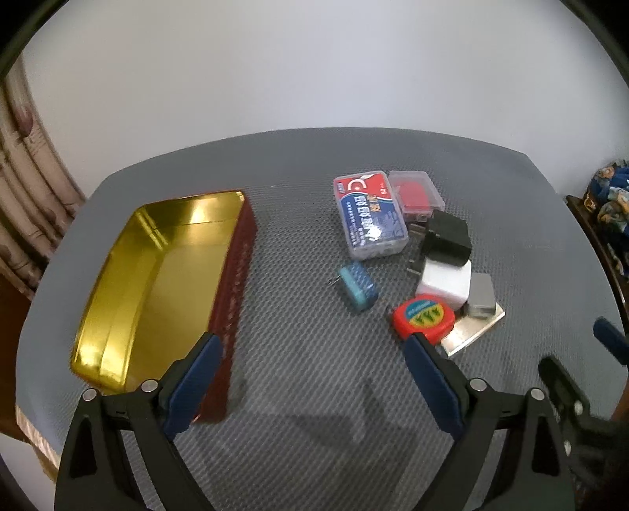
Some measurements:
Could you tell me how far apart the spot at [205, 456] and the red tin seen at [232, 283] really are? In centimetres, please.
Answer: About 15.8 cm apart.
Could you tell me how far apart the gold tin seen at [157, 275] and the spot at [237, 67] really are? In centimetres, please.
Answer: About 38.7 cm apart.
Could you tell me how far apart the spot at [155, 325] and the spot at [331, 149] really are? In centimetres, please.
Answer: About 36.9 cm apart.
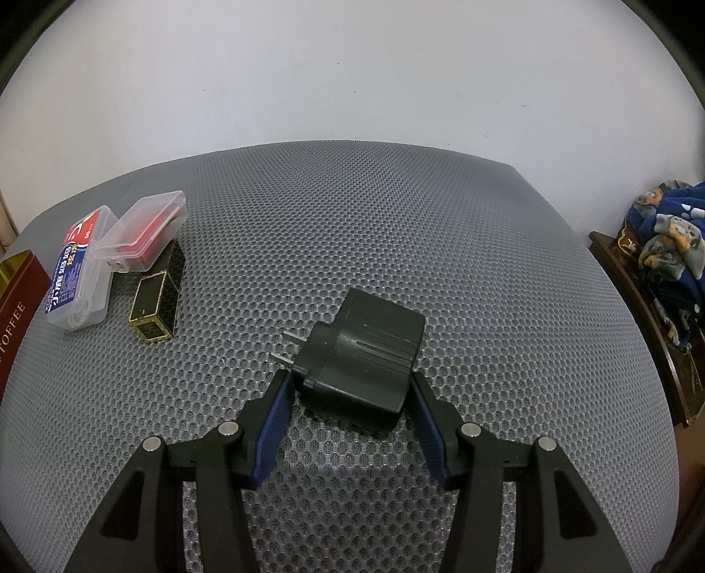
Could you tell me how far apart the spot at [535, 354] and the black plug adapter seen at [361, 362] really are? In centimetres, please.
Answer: About 11.3 cm apart.
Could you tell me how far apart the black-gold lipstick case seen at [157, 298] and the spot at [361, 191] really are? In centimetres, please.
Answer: About 20.5 cm apart.
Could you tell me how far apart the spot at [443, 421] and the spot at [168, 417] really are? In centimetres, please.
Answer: About 13.2 cm apart.
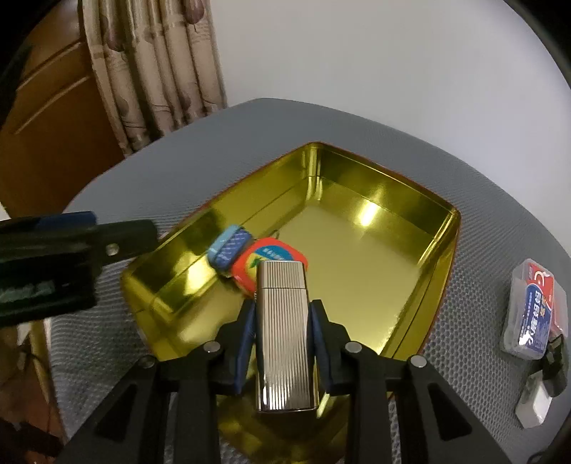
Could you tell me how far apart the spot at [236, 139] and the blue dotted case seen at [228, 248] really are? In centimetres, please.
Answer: About 29.3 cm apart.
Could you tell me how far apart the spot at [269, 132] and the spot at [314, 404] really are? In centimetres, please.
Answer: About 41.5 cm apart.
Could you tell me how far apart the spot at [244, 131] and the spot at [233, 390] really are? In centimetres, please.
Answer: About 43.4 cm apart.
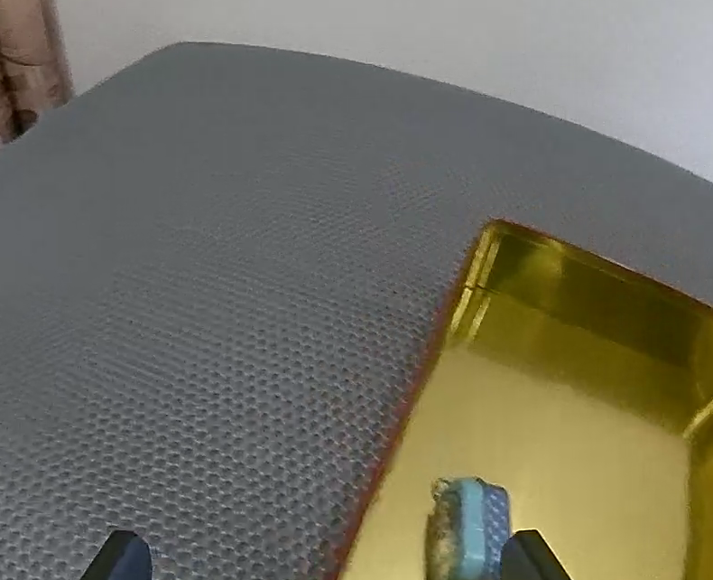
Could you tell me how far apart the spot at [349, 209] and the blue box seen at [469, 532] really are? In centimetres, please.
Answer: About 21.5 cm apart.
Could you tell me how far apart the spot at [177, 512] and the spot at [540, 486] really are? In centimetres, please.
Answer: About 15.0 cm apart.
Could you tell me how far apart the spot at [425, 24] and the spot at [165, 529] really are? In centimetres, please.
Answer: About 45.1 cm apart.
